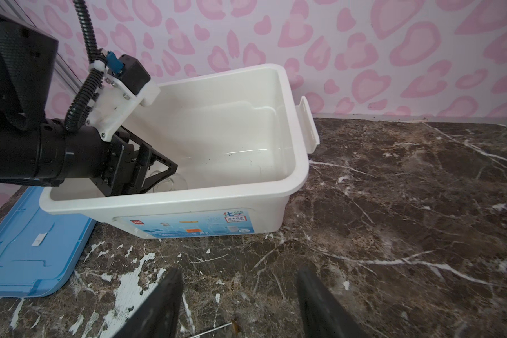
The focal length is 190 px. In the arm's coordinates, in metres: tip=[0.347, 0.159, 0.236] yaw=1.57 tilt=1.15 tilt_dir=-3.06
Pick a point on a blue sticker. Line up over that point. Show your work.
Blue sticker: at (225, 222)
Where the gripper would land: (266, 312)
Offset right in the image ≈ -0.045 m
Offset up in the image ≈ 0.099 m
Image right, in the arm's axes = (cos(yaw), sin(yaw)) = (cos(1.57), sin(1.57)) = (0.001, 1.000)
Image up, in the arm's axes = (-sin(yaw), cos(yaw)) = (-1.000, 0.001)
Move = offset right × image right + offset up × image up = -0.045 × (0.001, 1.000) + 0.099 × (-1.000, 0.001) = (-0.099, -0.045) m
Goal = tip + move = (0.347, 0.159) + (-0.099, -0.045) = (0.248, 0.114) m
Length of the move = √((-0.099)² + (-0.045)²) = 0.109 m
Lined up before moving (within 0.02 m)? 0.109 ≥ 0.02, so no
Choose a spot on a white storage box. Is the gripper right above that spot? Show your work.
White storage box: at (225, 122)
Where the gripper would land: (266, 312)
Offset right in the image ≈ -0.047 m
Offset up in the image ≈ 0.296 m
Image right, in the arm's axes = (cos(yaw), sin(yaw)) = (cos(1.57), sin(1.57)) = (0.001, 1.000)
Image up, in the arm's axes = (-sin(yaw), cos(yaw)) = (-1.000, 0.001)
Move = offset right × image right + offset up × image up = -0.047 × (0.001, 1.000) + 0.296 × (-1.000, 0.001) = (-0.296, -0.047) m
Goal = tip + move = (0.347, 0.159) + (-0.296, -0.047) = (0.051, 0.112) m
Length of the move = √((-0.296)² + (-0.047)²) = 0.300 m
Lined up (within 0.02 m)? 0.300 ≥ 0.02, so no
